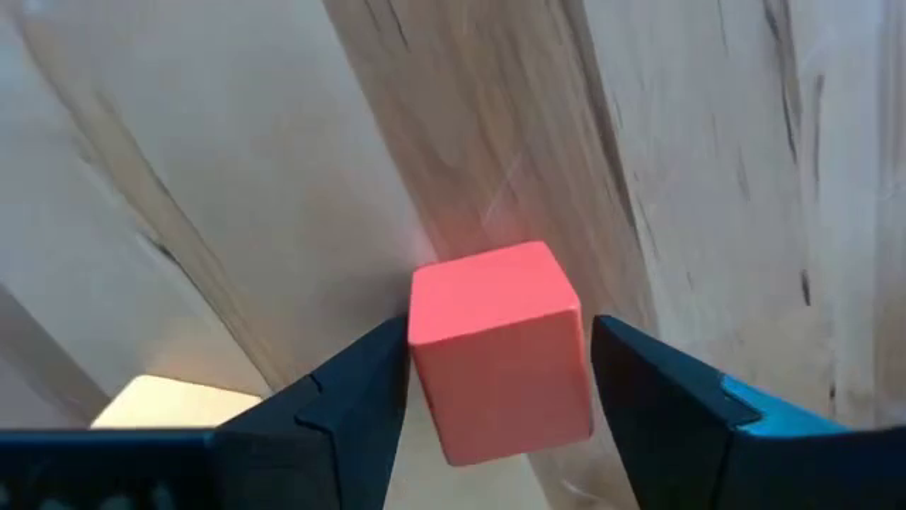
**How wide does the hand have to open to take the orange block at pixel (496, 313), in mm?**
29

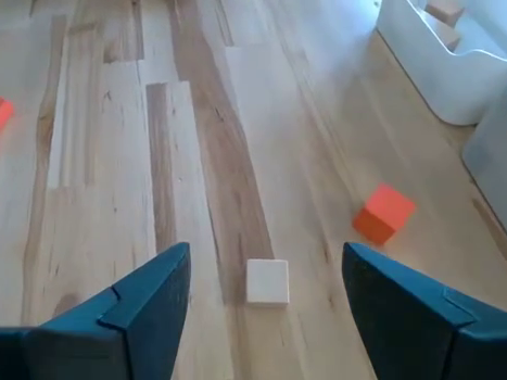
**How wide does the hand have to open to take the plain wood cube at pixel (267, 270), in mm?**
29

